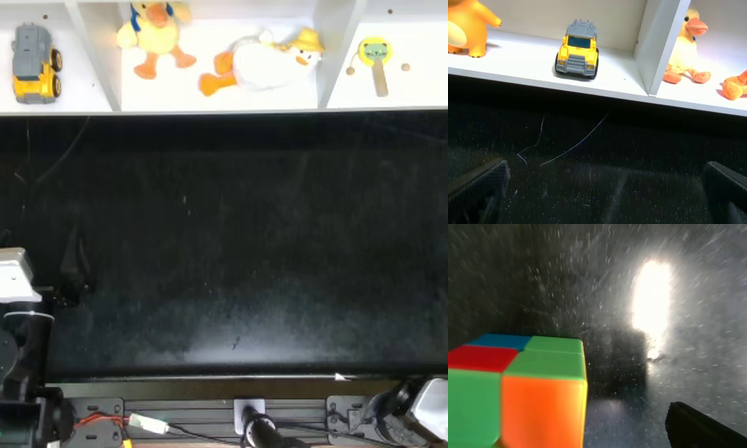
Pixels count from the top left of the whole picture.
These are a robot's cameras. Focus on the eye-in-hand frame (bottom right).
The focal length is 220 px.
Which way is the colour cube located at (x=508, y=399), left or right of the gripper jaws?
left
